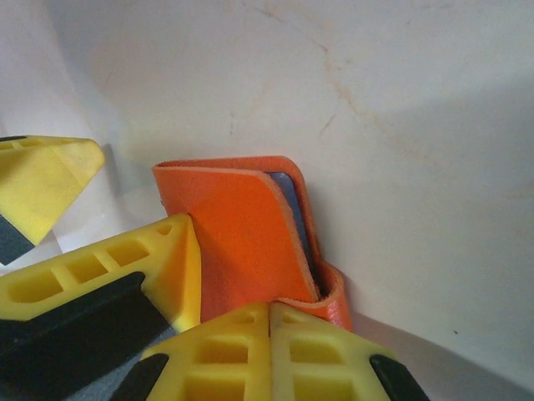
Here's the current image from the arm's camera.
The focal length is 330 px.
For the fingers to line up with the orange wallet, the hand should shift 0.4 centimetres left.
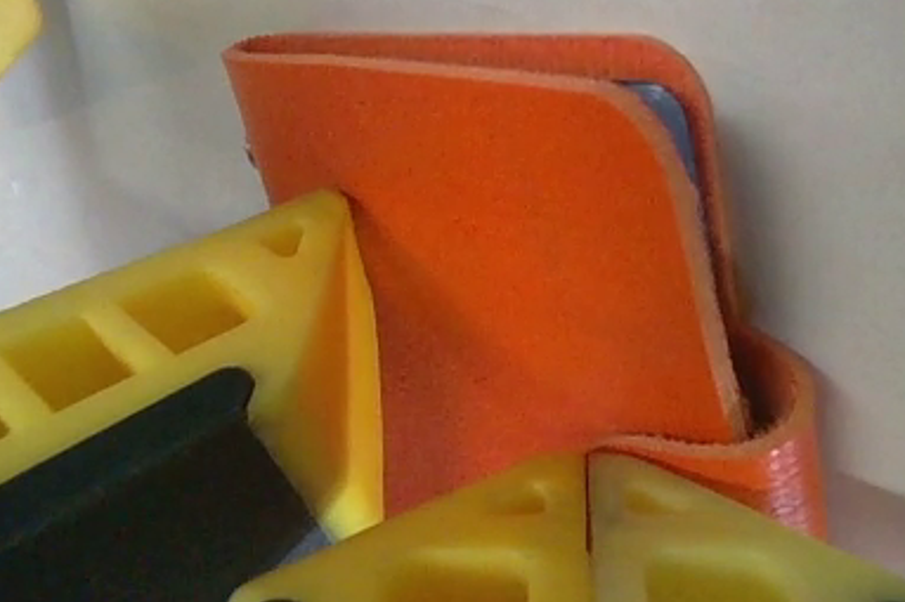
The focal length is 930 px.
For the fingers to line up with the orange wallet, the hand should shift 0.4 centimetres left.
